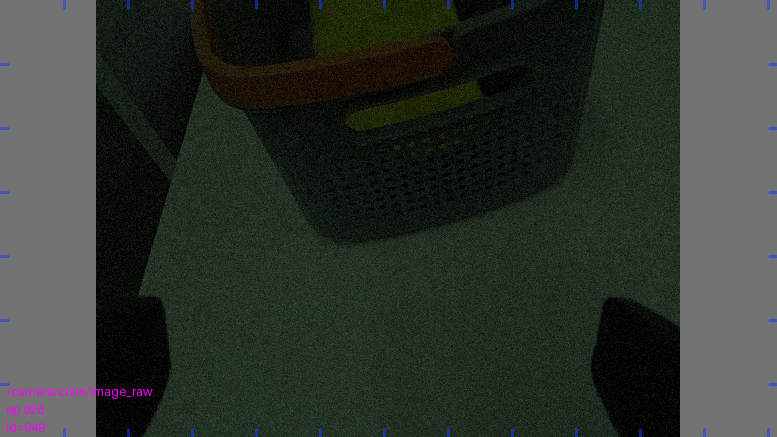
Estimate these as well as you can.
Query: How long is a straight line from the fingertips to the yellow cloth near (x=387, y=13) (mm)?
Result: 417 millimetres
